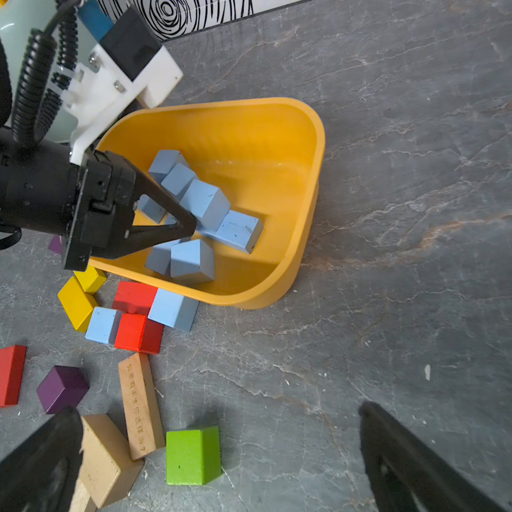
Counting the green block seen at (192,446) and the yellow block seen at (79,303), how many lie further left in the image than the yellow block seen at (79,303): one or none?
none
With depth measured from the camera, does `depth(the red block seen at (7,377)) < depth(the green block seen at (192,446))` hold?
no
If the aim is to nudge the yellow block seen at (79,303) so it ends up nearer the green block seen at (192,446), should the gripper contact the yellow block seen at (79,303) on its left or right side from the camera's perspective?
left
